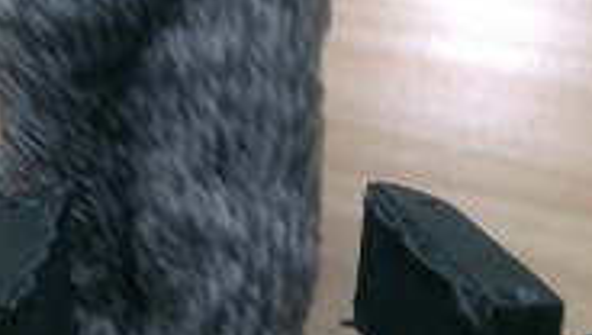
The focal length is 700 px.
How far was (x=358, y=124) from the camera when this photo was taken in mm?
201

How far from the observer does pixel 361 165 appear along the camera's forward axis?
0.628ft

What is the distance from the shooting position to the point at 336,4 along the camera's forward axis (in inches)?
9.13

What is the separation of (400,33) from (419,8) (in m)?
0.01

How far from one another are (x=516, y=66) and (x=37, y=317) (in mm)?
176

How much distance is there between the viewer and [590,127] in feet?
0.67

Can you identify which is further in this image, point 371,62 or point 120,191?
point 371,62

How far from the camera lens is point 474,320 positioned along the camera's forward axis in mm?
76

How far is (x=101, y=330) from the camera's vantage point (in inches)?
4.48

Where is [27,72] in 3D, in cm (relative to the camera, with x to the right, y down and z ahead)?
(-4.3, -1.5, 10.7)

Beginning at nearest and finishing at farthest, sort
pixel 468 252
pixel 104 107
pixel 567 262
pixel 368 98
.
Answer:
pixel 468 252 < pixel 104 107 < pixel 567 262 < pixel 368 98

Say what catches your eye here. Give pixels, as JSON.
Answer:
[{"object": "grey fuzzy cloth", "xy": [188, 210]}]

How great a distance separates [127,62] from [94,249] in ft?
0.10

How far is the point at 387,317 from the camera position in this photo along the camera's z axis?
0.10m

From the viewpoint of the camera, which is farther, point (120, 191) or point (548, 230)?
point (548, 230)

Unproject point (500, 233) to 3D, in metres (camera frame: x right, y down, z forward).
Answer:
(0.048, 0.016, 0.180)

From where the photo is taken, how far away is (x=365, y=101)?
0.676 ft

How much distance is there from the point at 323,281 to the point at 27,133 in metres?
0.08
